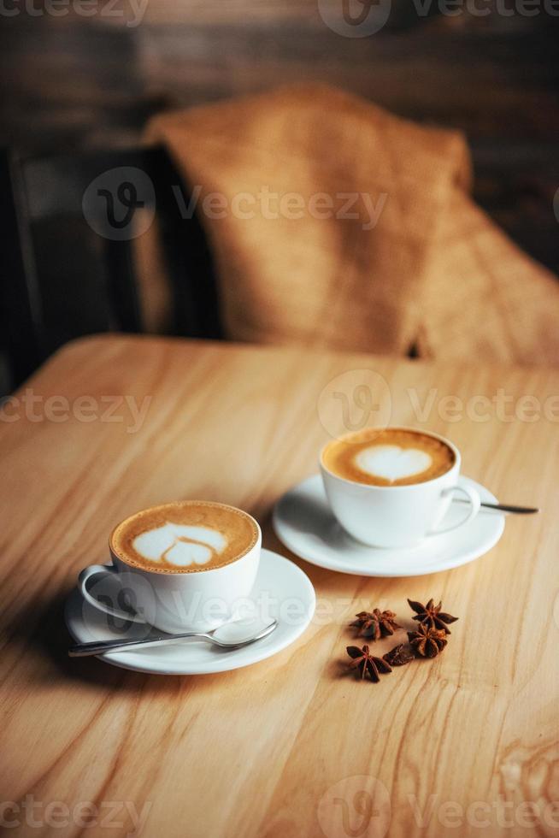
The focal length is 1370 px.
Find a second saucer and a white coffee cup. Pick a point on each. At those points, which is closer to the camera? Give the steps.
Second saucer: at (364, 560), depth: about 89.2 cm
White coffee cup: at (175, 592), depth: about 79.9 cm
Compare the depths: 79.9 < 89.2
Closer: white coffee cup
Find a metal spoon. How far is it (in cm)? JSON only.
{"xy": [170, 640], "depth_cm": 80.3}
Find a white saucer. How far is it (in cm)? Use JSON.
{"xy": [200, 654], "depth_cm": 80.1}
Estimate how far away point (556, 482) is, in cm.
101.5
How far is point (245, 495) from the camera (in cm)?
100.7
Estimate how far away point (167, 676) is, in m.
0.803
